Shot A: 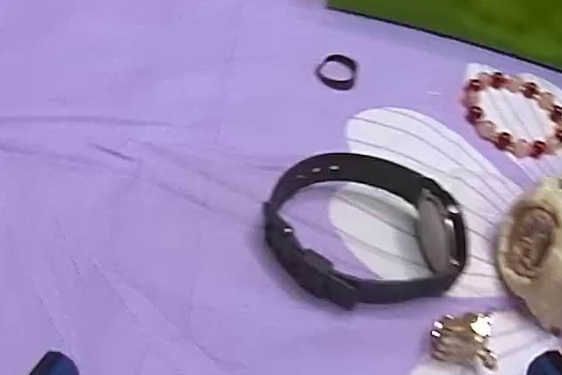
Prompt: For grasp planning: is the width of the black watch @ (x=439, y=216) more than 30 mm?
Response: yes

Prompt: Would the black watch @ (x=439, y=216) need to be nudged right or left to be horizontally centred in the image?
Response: left

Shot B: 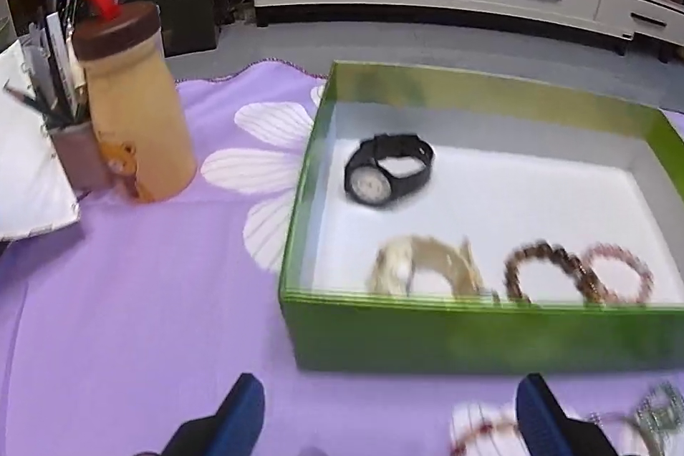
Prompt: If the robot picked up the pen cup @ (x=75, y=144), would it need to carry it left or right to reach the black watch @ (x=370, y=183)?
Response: right

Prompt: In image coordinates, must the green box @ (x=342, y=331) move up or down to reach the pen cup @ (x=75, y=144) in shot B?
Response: up

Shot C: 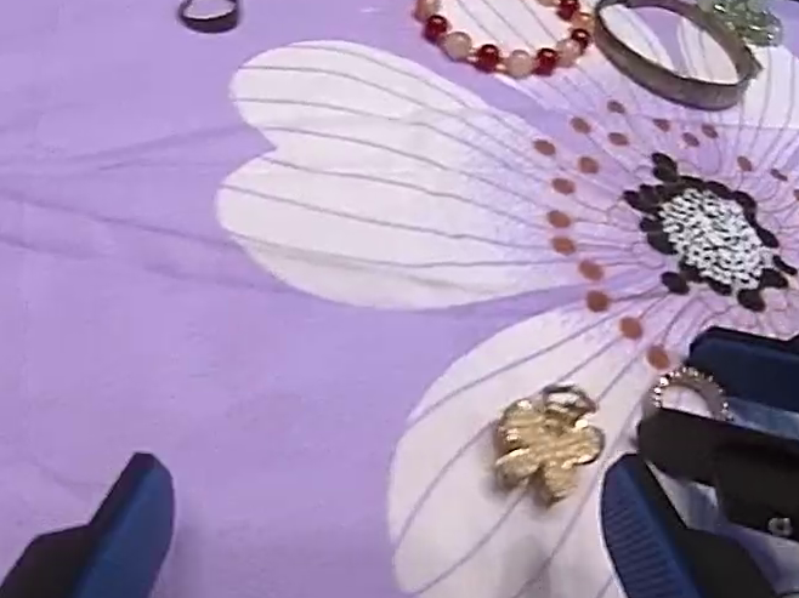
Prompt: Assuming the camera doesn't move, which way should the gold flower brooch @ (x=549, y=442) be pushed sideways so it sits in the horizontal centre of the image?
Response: left

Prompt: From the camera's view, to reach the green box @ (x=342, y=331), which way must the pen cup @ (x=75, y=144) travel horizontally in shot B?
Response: right

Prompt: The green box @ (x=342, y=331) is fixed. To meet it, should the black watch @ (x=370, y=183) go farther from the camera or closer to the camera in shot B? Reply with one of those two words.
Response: closer

